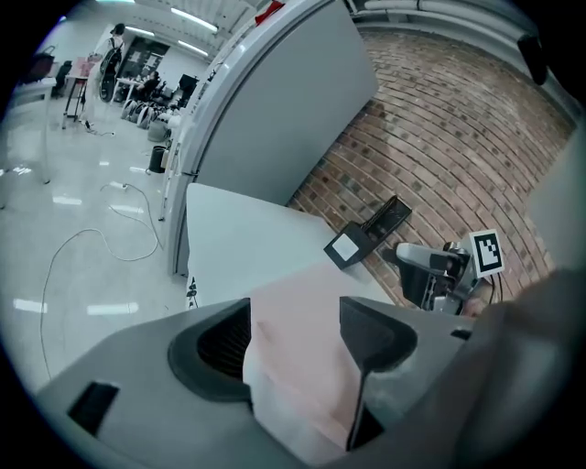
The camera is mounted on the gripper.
From the viewpoint of this photo, the spot at <286, 154> is 53 centimeters away.
When the spot at <174, 233> and the spot at <259, 209> are compared by distance to the camera, the closer is the spot at <259, 209>.
The spot at <352, 179> appears at a camera distance of 62 centimeters.
The camera sees the spot at <297, 112> at a depth of 41 centimeters.
By my estimate, the spot at <304, 175> is 69 centimeters from the camera.
The range from the camera to the spot at <199, 159> is 36 centimeters.
